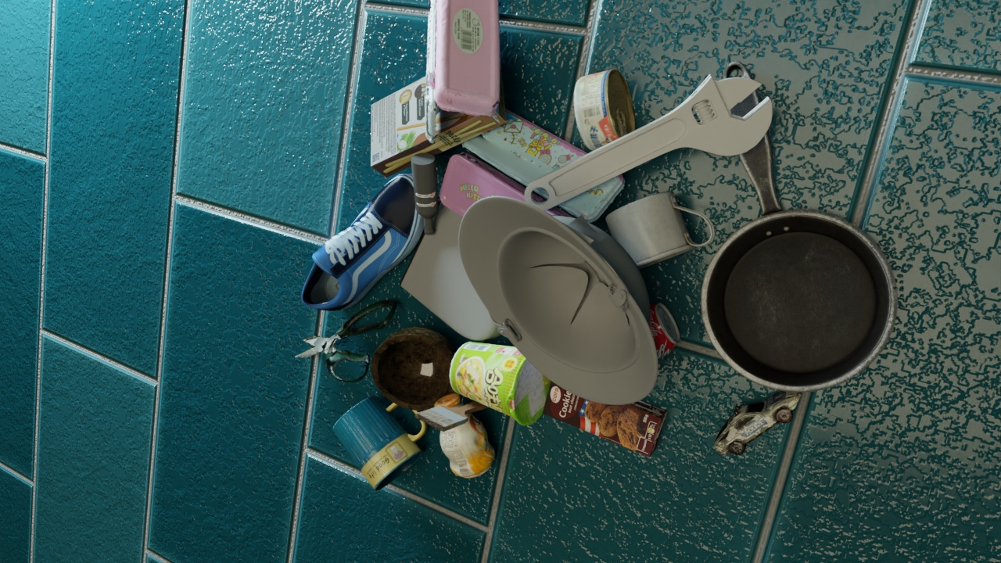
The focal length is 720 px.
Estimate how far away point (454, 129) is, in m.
0.894
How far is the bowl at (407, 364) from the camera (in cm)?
96.8
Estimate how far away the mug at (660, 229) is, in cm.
79.3
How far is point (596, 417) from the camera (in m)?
0.864
